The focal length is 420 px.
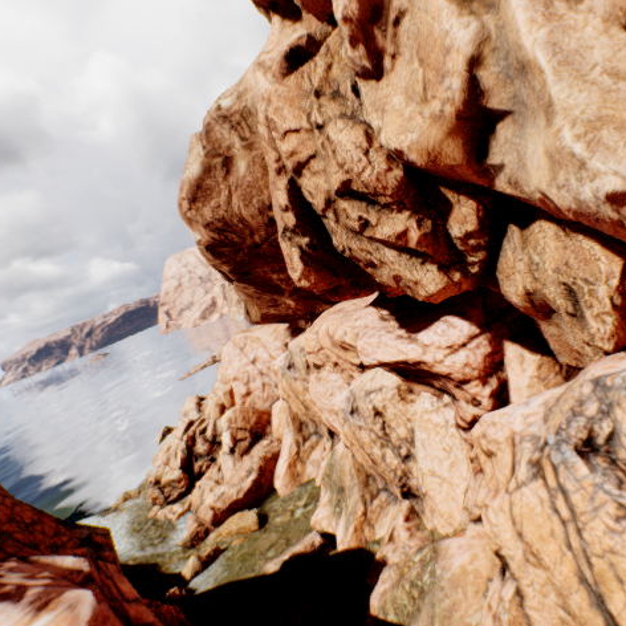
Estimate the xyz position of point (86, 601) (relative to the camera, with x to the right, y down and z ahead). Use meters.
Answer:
(-4.32, 5.52, 9.14)

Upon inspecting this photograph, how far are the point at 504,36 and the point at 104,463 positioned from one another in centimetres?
6347

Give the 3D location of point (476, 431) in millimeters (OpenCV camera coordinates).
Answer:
(4580, 3244, 11804)

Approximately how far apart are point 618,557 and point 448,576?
5.91m

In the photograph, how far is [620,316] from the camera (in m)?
8.52

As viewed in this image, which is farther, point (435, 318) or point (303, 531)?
point (303, 531)

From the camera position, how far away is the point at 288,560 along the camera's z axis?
909 inches

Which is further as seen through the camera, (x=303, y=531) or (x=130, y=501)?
(x=130, y=501)

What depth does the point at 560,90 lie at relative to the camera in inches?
207

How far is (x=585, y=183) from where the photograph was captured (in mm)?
5180

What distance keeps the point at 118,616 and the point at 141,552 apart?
76.1ft

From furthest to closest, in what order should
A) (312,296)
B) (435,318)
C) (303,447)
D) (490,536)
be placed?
(303,447) > (312,296) > (435,318) > (490,536)

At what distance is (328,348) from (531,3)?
2015 cm

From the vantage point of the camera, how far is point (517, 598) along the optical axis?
30.8ft

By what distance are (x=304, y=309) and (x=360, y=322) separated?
35.0 ft

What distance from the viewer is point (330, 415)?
25.6 meters

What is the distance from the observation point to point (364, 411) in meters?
21.3

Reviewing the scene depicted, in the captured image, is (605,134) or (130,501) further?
(130,501)

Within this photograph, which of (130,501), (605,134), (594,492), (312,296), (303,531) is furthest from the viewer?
(130,501)

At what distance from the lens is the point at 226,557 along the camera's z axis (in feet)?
90.2

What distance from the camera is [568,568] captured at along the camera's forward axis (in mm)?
8132

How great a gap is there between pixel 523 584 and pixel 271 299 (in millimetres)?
23559

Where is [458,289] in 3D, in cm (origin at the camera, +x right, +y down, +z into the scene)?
(423, -70, 1198)
